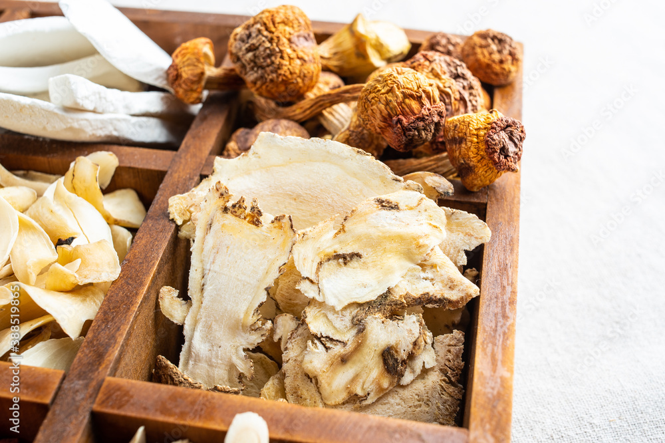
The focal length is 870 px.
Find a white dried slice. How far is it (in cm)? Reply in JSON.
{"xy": [296, 178], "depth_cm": 20.7}
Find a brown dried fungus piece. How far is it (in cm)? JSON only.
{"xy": [252, 134], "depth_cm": 23.6}
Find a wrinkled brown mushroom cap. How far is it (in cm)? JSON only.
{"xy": [276, 53], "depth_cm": 23.2}
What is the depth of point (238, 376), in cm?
19.0
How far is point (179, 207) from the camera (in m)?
0.207
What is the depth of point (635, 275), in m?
0.267
